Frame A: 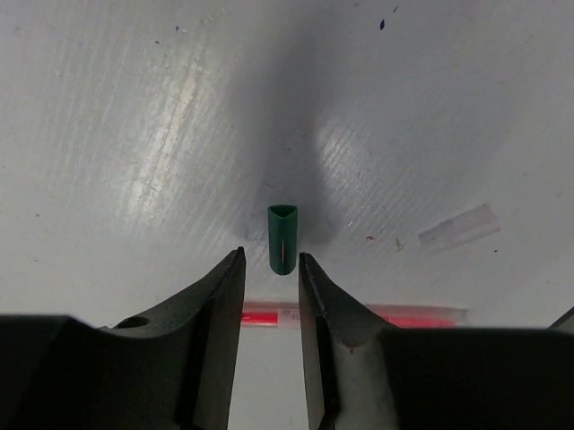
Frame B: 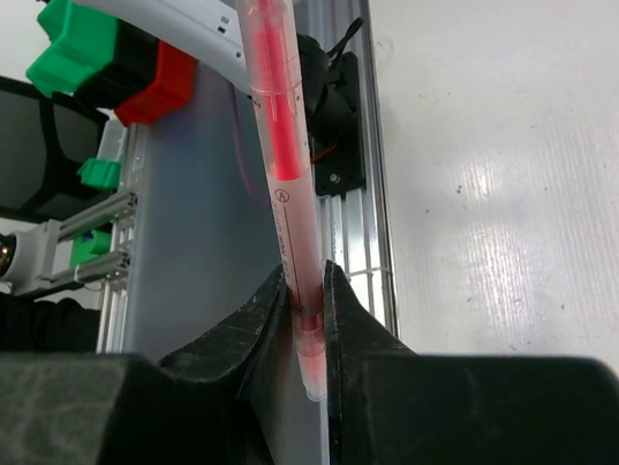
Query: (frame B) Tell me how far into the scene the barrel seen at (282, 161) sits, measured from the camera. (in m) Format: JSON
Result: {"estimate_m": 0.093}
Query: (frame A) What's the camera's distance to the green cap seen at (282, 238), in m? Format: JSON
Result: {"estimate_m": 0.153}
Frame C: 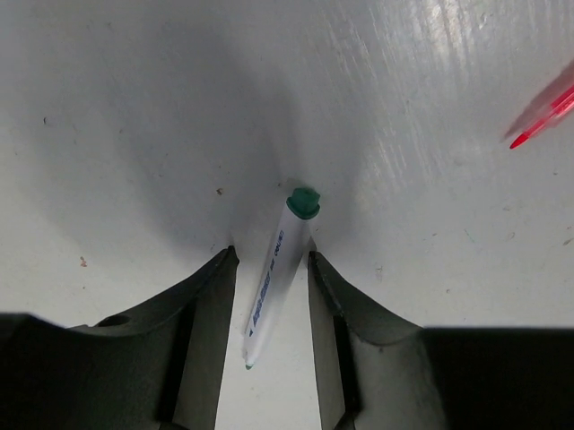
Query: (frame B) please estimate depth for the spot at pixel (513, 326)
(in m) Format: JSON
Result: {"estimate_m": 0.400}
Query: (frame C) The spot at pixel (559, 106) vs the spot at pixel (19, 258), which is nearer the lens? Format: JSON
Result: {"estimate": "spot at pixel (559, 106)"}
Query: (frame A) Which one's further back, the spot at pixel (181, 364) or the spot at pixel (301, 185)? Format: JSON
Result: {"estimate": "spot at pixel (301, 185)"}
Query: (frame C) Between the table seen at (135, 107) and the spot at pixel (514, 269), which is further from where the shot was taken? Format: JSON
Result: {"estimate": "spot at pixel (514, 269)"}
